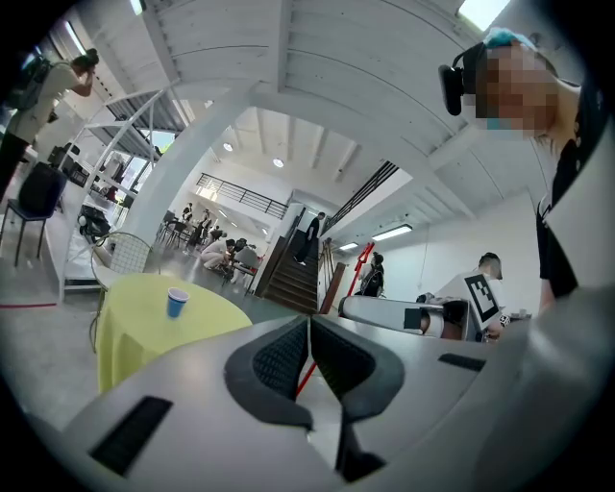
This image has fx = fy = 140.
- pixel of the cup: (176, 302)
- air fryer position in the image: not in view
